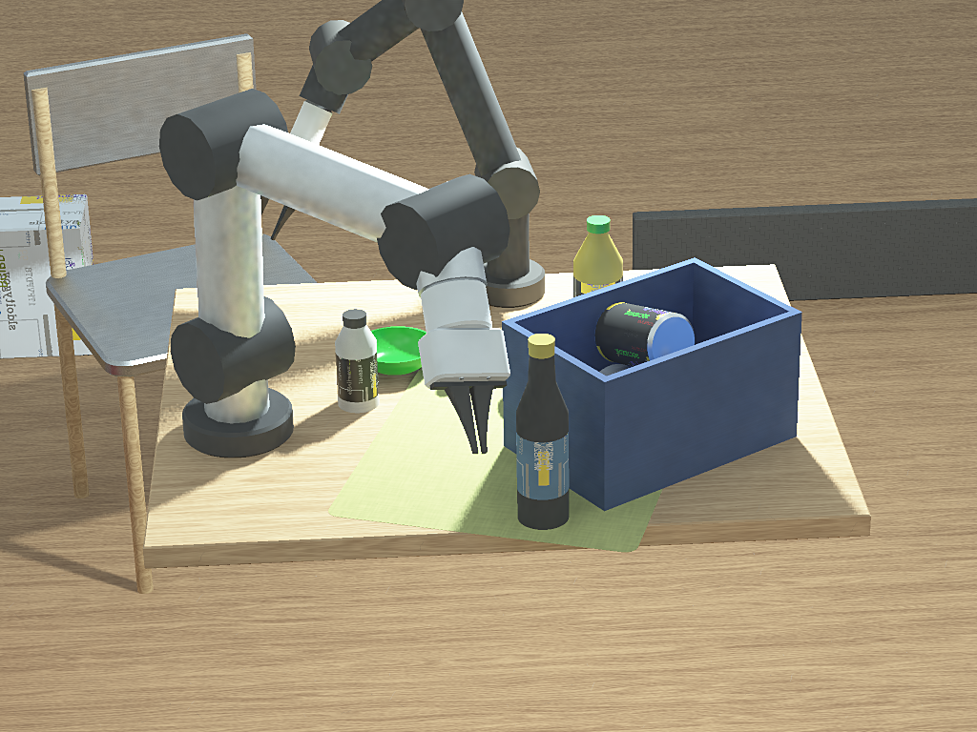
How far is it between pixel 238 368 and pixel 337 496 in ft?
0.648

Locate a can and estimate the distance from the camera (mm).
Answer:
(640, 334), 3019 mm

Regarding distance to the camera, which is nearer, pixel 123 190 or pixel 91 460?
pixel 91 460

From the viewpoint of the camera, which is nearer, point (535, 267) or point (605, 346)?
point (605, 346)

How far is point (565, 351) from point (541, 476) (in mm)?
250

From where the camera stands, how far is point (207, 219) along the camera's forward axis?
9.741ft

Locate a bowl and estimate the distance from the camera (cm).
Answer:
(398, 350), 332.4 cm

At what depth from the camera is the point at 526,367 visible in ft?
9.865

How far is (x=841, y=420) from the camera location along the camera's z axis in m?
5.005

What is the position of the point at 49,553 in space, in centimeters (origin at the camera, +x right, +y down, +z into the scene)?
(-80.0, 34.2, 460.6)

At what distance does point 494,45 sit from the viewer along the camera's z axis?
22.956 ft

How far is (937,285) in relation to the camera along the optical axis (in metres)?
5.498

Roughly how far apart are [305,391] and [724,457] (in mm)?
560

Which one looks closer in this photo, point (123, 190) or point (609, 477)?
point (609, 477)

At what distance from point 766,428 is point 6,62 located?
4314 mm

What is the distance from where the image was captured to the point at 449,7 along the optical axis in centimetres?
325.0

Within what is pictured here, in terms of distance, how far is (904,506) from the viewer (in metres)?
4.700

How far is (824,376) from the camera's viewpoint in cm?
517.9

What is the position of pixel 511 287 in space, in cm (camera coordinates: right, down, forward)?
(3.2, -10.7, 343.4)
